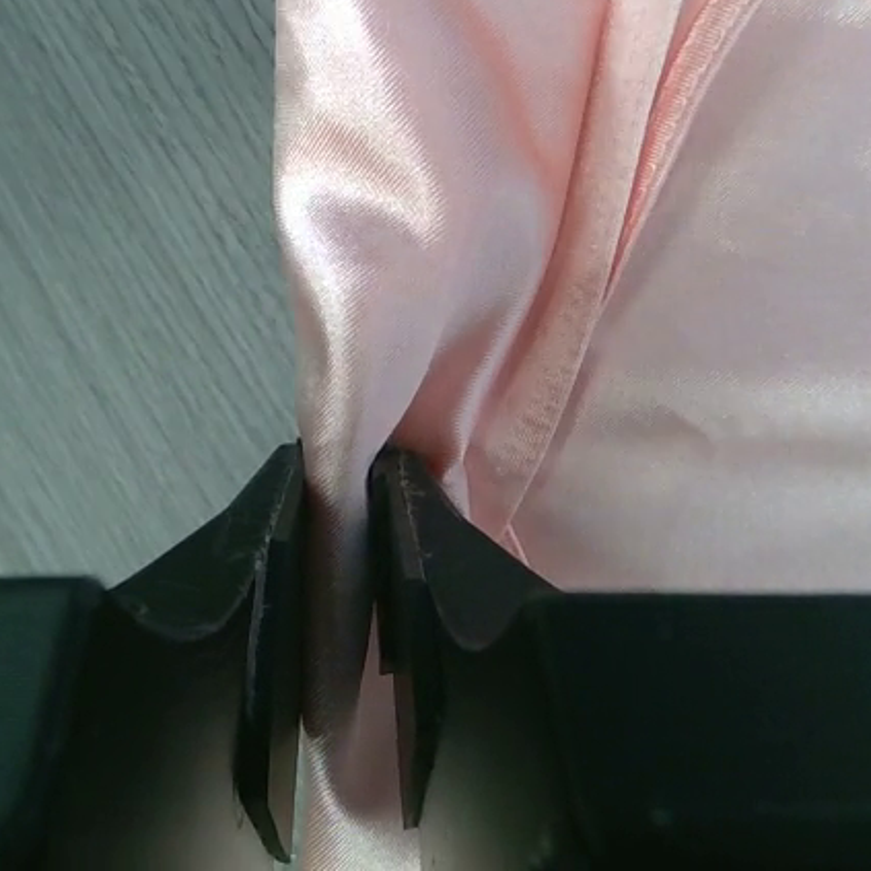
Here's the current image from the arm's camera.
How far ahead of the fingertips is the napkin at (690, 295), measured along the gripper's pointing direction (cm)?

Approx. 2.0 centimetres.

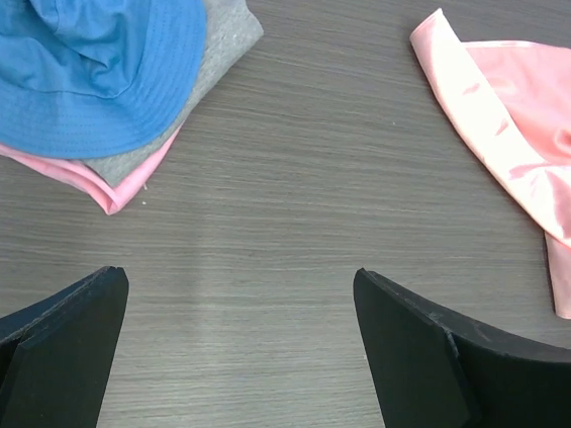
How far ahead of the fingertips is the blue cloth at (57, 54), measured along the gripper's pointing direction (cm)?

Approx. 22.2 centimetres.

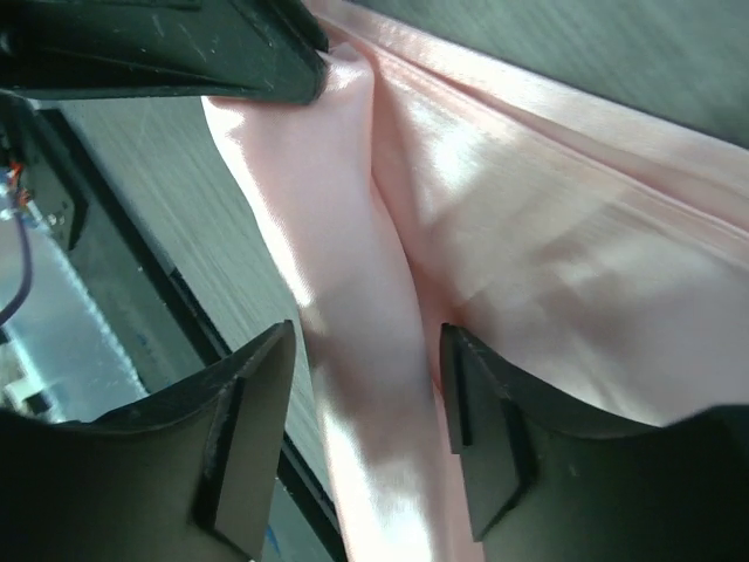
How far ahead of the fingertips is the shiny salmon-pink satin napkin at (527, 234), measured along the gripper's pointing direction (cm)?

Approx. 0.8 centimetres.

